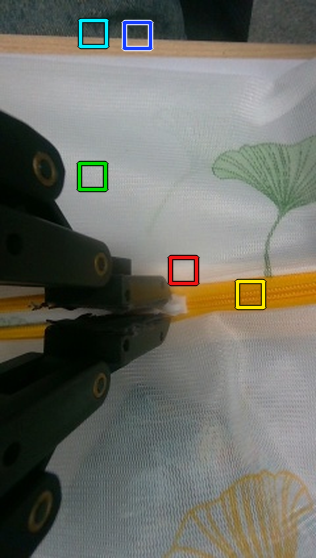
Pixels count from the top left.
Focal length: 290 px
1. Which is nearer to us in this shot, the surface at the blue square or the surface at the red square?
the surface at the red square
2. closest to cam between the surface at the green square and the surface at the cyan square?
the surface at the green square
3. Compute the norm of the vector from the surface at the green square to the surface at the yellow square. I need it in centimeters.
7.1 centimeters
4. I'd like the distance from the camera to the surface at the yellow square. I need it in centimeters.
9.7 centimeters
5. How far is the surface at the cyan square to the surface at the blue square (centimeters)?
3.5 centimeters
